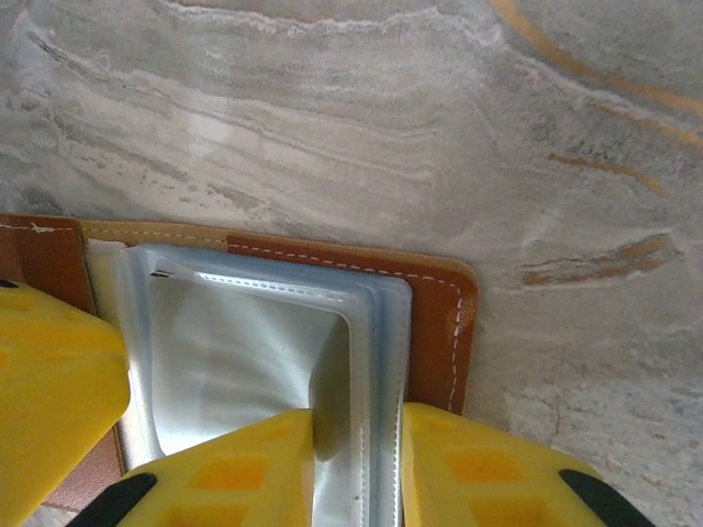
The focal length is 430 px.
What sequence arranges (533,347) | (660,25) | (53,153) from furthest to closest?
(53,153) → (533,347) → (660,25)

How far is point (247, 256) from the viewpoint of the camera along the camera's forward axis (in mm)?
99

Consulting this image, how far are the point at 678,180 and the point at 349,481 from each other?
0.083 meters

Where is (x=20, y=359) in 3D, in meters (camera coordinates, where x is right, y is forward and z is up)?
(-0.068, 0.087, -0.020)

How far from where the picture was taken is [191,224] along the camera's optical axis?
106mm

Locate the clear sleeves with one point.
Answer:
(380, 317)

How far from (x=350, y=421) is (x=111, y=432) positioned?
8.6 centimetres

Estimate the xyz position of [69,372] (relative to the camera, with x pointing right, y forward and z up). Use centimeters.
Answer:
(-5.9, 8.8, -2.3)

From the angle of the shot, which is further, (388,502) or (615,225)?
(388,502)

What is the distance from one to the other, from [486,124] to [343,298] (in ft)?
0.131

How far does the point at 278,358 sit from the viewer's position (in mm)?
91

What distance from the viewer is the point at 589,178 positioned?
7.0 cm

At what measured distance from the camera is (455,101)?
0.074m

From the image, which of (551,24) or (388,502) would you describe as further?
(388,502)

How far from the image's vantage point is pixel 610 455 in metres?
0.084

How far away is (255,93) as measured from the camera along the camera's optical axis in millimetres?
88

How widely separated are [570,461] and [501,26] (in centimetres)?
6.9

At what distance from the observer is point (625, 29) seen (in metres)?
0.062
